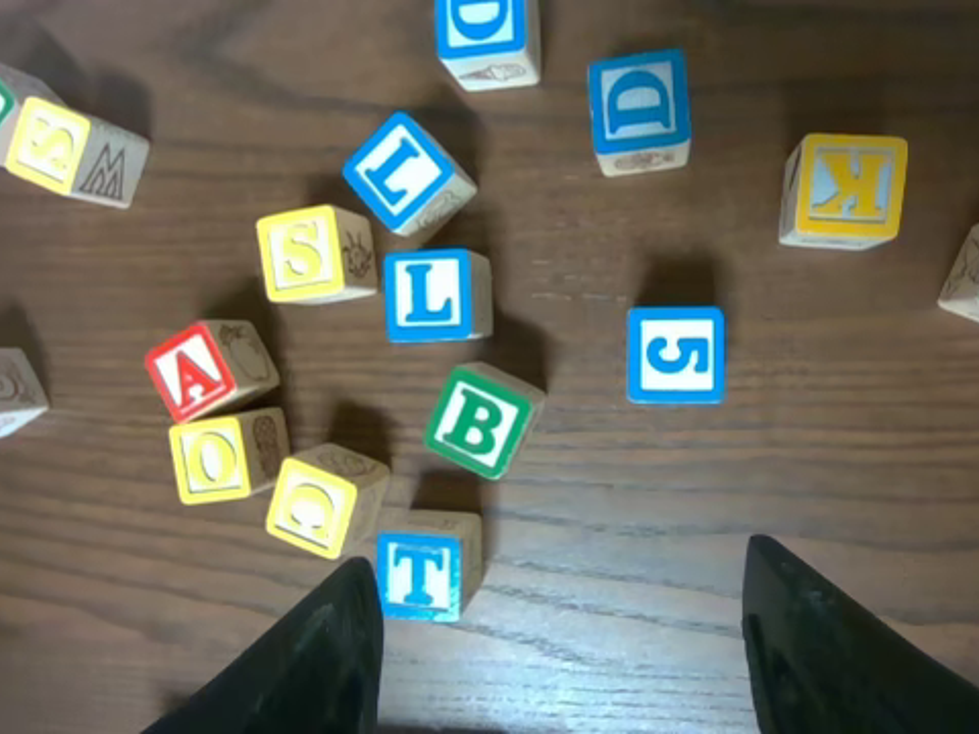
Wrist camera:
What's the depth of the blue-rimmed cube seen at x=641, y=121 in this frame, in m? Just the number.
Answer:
0.208
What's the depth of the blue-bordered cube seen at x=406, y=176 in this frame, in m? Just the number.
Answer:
0.222
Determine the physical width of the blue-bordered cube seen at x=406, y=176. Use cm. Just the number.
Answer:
3.7
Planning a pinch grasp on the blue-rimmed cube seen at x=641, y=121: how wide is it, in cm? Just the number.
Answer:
3.0
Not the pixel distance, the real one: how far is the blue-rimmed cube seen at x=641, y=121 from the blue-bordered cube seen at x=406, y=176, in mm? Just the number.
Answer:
79
